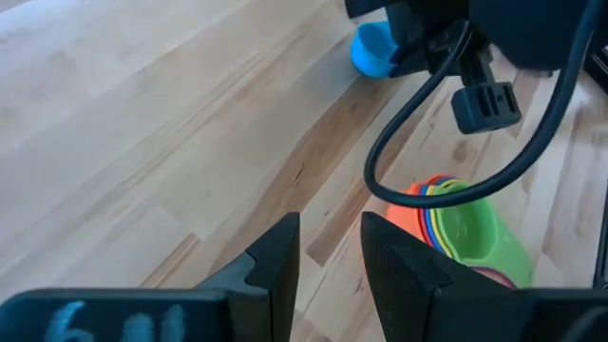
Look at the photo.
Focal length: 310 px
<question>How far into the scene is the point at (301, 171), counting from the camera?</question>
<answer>11.1 in.</answer>
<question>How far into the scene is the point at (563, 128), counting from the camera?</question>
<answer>19.1 in.</answer>
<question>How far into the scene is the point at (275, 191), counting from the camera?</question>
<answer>10.5 in.</answer>
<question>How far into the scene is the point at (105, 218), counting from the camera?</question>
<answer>8.4 in.</answer>
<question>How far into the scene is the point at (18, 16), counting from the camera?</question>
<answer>9.0 in.</answer>
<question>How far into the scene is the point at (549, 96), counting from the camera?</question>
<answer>19.6 in.</answer>
